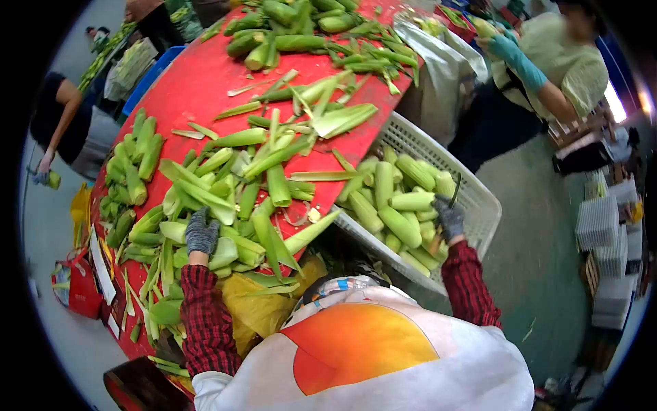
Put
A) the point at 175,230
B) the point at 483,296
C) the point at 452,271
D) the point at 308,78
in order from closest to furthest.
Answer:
the point at 483,296 → the point at 452,271 → the point at 175,230 → the point at 308,78

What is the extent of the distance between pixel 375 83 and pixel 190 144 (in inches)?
26.57

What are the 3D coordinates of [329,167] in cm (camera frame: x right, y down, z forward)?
(-2.9, -10.2, 55.9)

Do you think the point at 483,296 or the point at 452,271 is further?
the point at 452,271

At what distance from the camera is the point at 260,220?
450 mm

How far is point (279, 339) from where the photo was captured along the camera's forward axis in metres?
0.222

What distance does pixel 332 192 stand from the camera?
0.552m

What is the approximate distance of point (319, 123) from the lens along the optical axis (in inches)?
21.93

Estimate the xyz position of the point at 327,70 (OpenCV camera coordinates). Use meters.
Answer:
(-0.047, -0.476, 0.632)

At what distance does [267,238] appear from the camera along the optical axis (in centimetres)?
46.1

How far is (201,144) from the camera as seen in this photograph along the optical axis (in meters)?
0.575

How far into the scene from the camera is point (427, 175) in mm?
744

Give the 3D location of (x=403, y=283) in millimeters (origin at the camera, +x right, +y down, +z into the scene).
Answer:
(428, 534, 1319)

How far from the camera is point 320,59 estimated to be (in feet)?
2.073

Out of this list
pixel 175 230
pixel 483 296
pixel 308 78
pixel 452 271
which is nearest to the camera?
pixel 483 296

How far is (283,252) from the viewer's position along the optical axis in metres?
0.479

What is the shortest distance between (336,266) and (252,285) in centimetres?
81.8

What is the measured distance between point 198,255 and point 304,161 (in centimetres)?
36.6

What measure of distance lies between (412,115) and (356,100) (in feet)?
1.913

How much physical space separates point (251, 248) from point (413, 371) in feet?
1.277

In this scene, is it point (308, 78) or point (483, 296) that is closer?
point (483, 296)

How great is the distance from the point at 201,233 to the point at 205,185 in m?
0.172

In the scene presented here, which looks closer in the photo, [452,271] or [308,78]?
[452,271]
